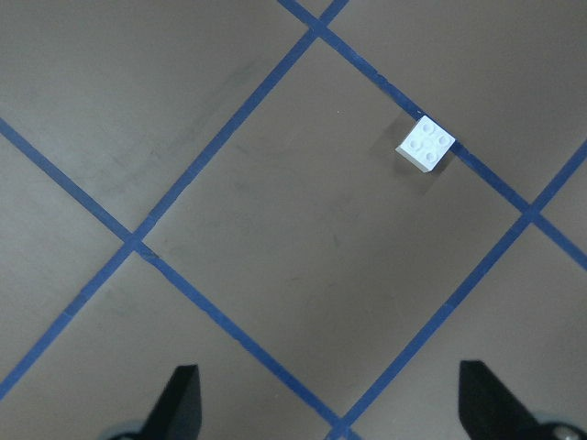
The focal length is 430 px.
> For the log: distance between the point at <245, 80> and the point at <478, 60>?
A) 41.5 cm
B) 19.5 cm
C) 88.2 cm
B
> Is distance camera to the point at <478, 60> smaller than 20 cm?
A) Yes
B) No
B
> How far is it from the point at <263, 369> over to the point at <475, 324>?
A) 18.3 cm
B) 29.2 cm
A
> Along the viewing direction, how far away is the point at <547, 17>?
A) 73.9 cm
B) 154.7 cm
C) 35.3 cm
C
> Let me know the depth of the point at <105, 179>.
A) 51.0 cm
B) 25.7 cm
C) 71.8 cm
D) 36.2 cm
D
